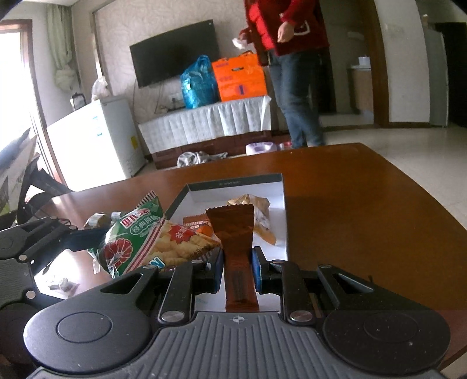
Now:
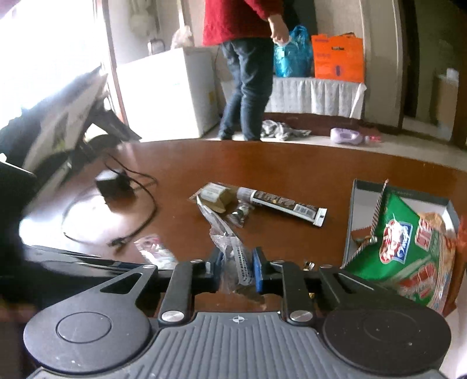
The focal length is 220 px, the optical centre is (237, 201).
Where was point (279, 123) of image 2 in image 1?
[197, 153]
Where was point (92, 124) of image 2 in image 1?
[31, 185]
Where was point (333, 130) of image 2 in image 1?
[247, 146]
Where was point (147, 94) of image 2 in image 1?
[76, 149]
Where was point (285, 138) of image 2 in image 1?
hidden
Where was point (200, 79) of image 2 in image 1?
[120, 126]
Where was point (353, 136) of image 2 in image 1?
[267, 147]
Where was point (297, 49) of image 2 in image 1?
[201, 79]
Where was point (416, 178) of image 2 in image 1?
[273, 165]
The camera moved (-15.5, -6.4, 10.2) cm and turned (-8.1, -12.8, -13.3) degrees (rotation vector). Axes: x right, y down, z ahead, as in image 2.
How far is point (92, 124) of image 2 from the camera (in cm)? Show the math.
In image 1: (31, 185)
Lens distortion: too large to triangulate
Depth by eye ~ 97.6 cm
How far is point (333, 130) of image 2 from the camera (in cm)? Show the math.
In image 1: (247, 146)
Lens distortion: too large to triangulate
Depth by eye ~ 156.3 cm
